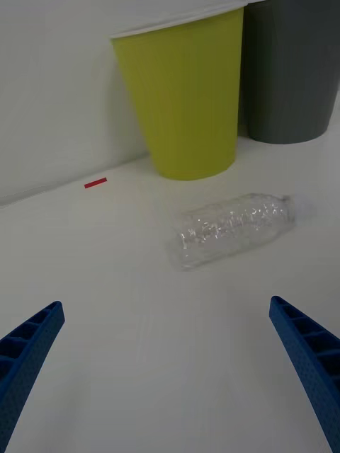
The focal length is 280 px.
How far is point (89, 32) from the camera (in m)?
0.460
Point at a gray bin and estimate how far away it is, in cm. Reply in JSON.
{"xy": [290, 67], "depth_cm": 44.1}
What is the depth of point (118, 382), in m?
0.244
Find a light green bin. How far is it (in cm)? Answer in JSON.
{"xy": [184, 96], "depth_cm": 39.1}
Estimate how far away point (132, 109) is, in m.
0.547
